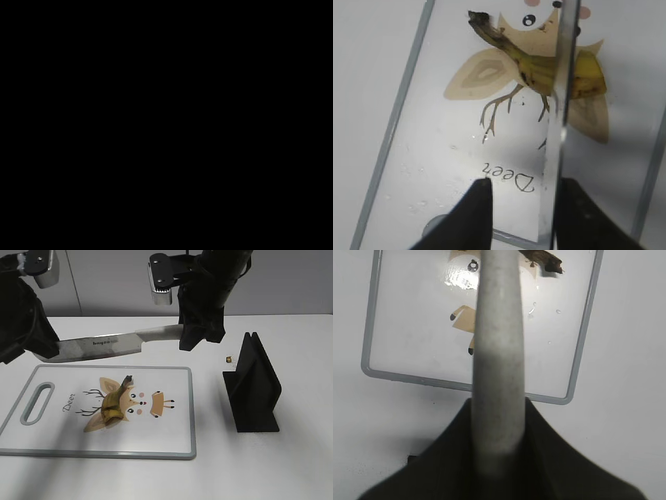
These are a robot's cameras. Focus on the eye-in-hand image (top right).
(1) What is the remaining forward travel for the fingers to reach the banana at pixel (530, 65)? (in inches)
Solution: 5.9
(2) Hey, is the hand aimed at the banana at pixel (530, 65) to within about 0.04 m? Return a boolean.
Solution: True
